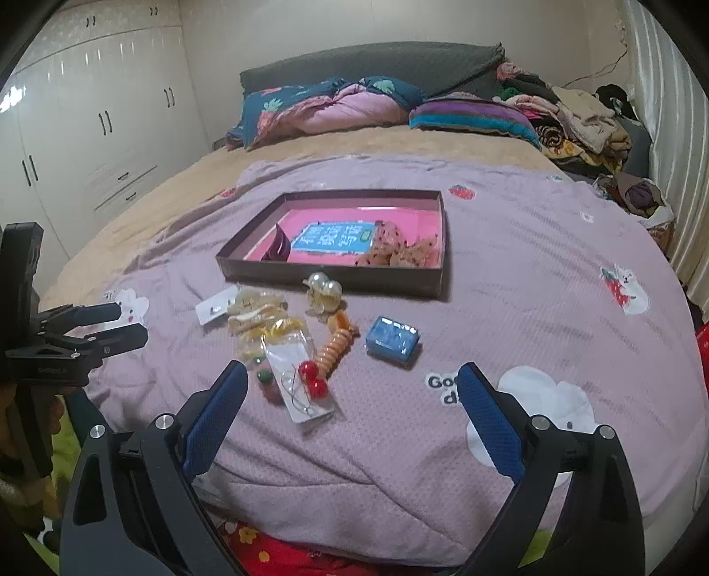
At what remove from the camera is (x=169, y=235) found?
49.9 cm

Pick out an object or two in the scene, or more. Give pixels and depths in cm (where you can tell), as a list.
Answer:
- orange coil tie (335,346)
- shallow dark box (333,274): 30.7 cm
- blue case (392,339): 23.7 cm
- card (310,383): 20.9 cm

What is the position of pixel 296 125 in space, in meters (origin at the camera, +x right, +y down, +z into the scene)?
(-0.292, -0.866, 1.209)

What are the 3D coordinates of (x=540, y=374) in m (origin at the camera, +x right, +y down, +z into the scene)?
(0.172, 0.076, 0.196)

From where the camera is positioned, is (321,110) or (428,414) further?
(321,110)

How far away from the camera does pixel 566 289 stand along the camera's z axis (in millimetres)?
263

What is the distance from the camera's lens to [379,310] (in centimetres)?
28.9

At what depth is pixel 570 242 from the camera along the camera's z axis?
12.87 inches

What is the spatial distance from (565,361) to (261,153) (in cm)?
133.7

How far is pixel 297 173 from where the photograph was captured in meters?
0.662

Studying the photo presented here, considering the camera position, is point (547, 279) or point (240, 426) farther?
point (547, 279)

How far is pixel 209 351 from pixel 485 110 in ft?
4.405

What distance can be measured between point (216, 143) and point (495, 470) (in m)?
3.004

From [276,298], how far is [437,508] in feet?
0.863

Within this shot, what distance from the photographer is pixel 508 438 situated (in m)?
0.064

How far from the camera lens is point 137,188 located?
1.695 m

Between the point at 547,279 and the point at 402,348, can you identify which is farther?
the point at 547,279

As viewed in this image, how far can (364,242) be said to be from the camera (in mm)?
388
